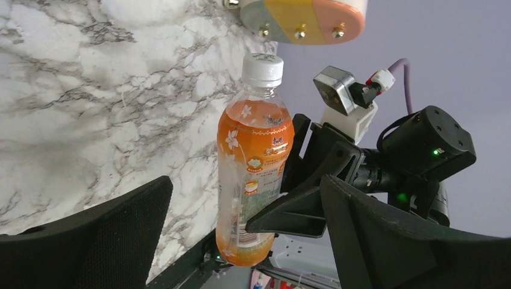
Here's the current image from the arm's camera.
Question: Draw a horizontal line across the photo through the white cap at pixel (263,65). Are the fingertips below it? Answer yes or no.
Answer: yes

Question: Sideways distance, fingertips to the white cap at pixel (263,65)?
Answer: 0.5 inches right

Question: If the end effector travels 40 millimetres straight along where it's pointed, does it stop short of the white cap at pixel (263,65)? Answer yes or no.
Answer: yes

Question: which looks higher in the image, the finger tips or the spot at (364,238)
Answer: the finger tips

